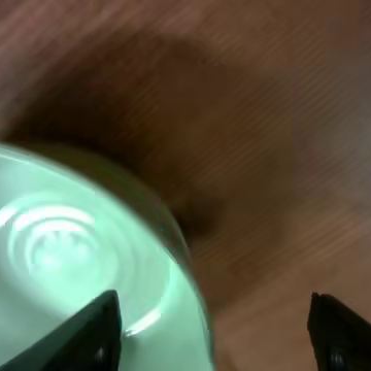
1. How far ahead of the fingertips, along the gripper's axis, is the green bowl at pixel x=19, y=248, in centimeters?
Roughly 3.7 cm ahead of the tips.
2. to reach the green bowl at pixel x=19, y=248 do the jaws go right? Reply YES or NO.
NO
